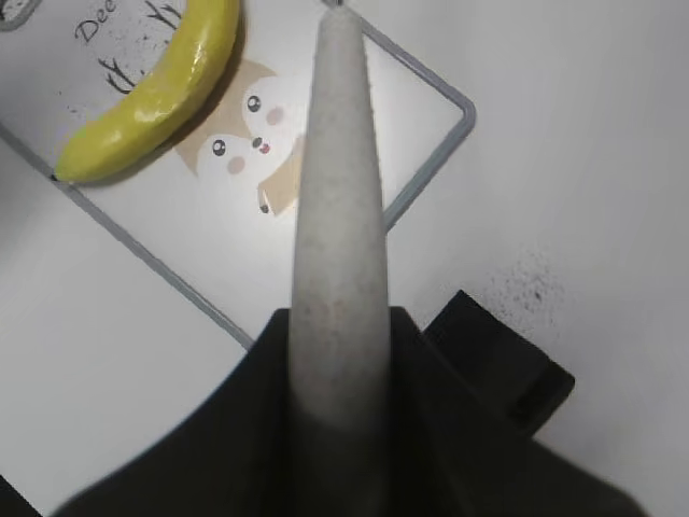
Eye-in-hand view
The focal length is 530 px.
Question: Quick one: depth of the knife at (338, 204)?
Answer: Relative to the camera, the knife at (338, 204) sits at a depth of 9.9 cm.

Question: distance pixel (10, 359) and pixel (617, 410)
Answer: Measured in 3D, the distance from pixel (10, 359) to pixel (617, 410) is 42.3 cm.

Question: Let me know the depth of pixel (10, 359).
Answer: The camera sees pixel (10, 359) at a depth of 39.2 cm.

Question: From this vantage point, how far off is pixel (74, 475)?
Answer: Pixel (74, 475) is at a depth of 38.5 cm.

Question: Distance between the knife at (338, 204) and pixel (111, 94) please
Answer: The real-world distance between the knife at (338, 204) and pixel (111, 94) is approximately 33.8 cm.

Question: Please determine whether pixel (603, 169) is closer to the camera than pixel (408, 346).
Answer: Nope

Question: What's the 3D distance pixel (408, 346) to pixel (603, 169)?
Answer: The straight-line distance between pixel (408, 346) and pixel (603, 169) is 29.5 cm.

